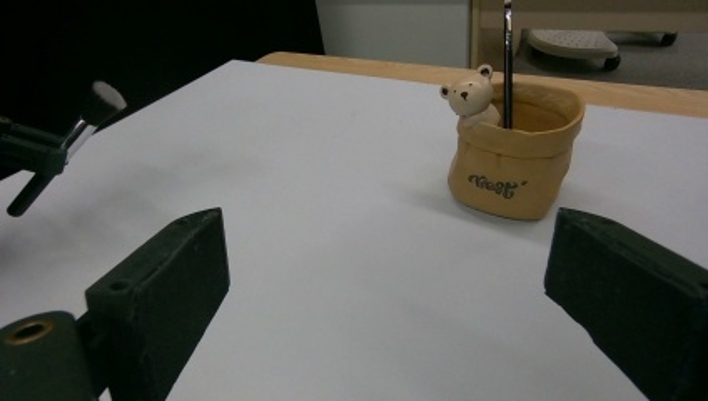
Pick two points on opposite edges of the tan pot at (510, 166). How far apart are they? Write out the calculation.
Physical size ≈ 9.6 cm
Opposite edges: (494, 212), (531, 84)
Size in pixels = √((531 − 494)² + (212 − 84)²) = 133 px
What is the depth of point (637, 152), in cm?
29.6
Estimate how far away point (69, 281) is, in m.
0.30
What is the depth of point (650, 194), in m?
0.26
